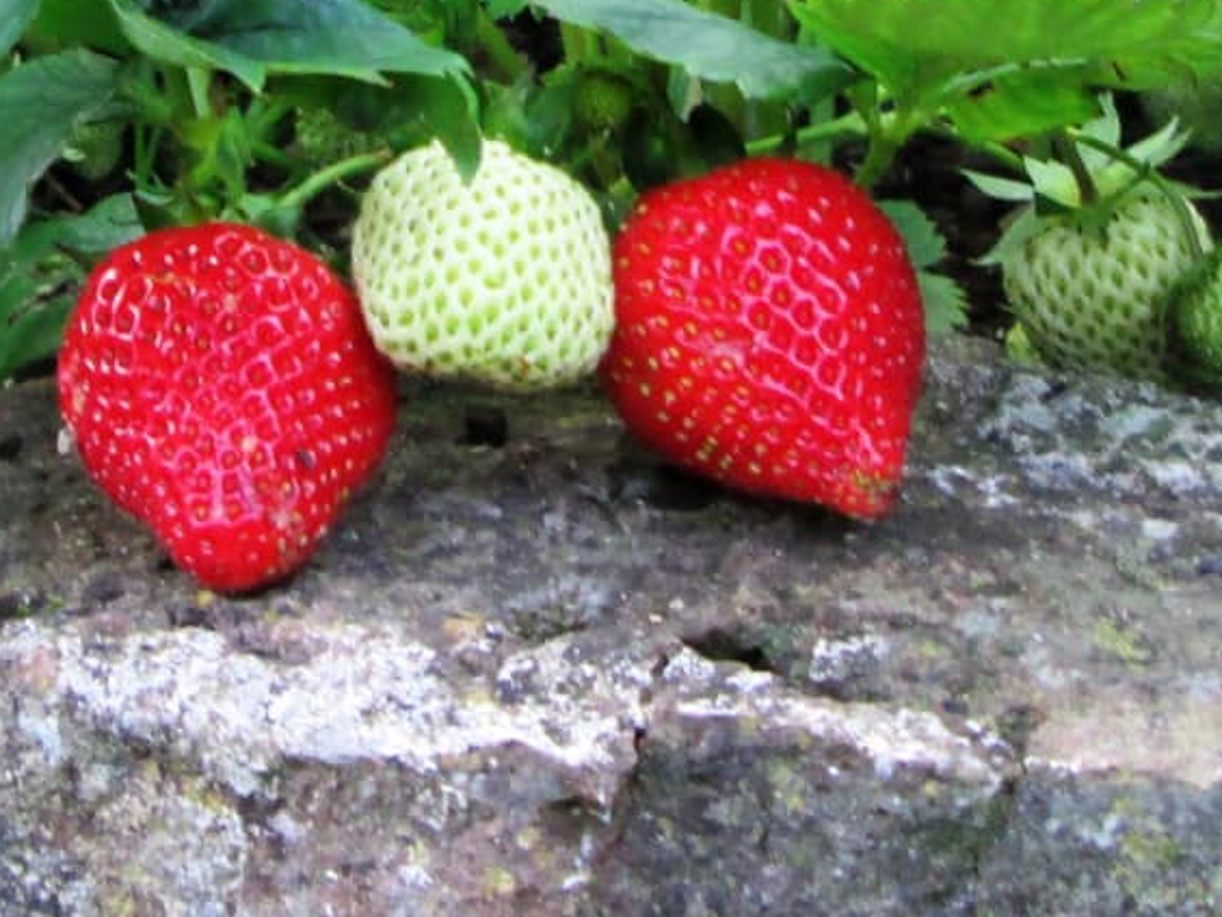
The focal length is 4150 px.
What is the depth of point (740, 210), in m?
0.424
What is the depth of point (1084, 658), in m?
0.409
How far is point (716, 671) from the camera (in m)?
0.403
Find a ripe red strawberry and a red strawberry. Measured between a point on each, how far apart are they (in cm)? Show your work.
Ripe red strawberry: at (771, 331), depth ≈ 41.8 cm
Red strawberry: at (226, 396), depth ≈ 40.6 cm
Difference across the image ≈ 5.2 cm
Depth difference = 41.8 − 40.6 = 1.2 cm
Straight-line distance = √(difference across the image² + depth difference²) = √(5.2² + 1.2²) = 5.3 cm
